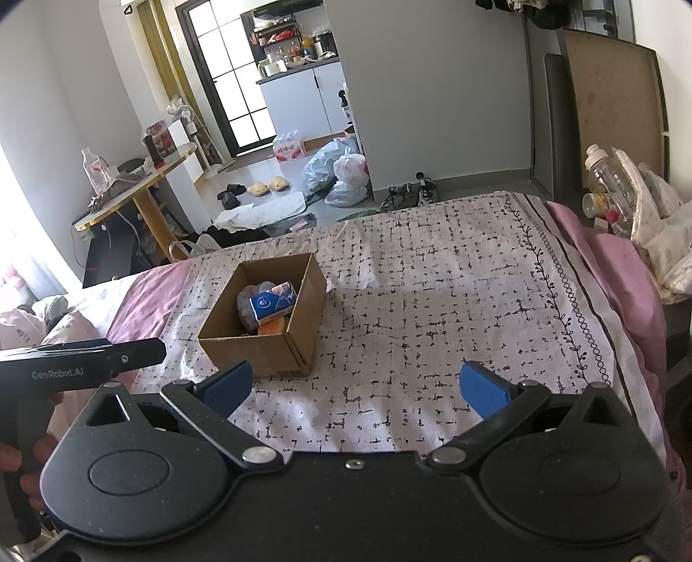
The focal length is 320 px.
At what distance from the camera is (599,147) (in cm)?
56.0

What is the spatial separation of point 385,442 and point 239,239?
151.8 cm

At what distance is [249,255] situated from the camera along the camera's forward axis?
2.550ft

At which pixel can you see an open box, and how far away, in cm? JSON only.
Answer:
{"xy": [260, 350], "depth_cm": 42.9}

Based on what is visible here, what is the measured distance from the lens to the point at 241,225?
1.884 m

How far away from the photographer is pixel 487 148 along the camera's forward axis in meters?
1.503

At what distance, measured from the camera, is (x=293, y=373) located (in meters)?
0.473

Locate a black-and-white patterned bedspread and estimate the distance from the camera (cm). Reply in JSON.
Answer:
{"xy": [433, 303], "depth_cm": 53.2}

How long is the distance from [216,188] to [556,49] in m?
2.712

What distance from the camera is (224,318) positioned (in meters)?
0.518

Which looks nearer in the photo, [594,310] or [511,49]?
[594,310]

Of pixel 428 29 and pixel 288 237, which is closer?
pixel 288 237

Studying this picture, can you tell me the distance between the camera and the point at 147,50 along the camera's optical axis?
208.7 cm

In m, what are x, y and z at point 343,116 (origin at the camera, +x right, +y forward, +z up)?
(-0.100, 2.492, 1.434)

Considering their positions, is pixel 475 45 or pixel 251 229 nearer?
pixel 475 45

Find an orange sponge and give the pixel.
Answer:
(271,327)

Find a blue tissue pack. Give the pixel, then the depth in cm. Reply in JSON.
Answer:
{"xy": [270, 303], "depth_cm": 49.1}

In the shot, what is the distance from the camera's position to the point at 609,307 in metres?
0.401

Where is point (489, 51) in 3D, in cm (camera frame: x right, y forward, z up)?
(64.1, 113.9, 111.6)

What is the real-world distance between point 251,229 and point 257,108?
6.204ft

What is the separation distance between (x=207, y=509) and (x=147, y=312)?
883 millimetres
